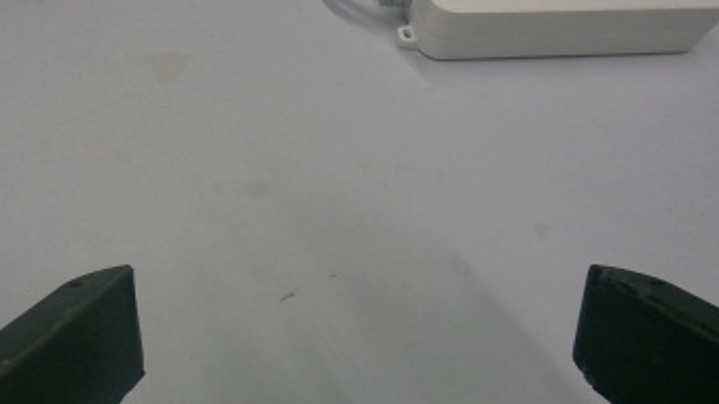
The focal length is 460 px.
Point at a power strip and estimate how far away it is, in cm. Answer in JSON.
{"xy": [455, 28], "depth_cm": 22.4}
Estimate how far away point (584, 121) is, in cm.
22.9
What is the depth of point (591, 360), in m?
0.091
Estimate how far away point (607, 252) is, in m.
0.192
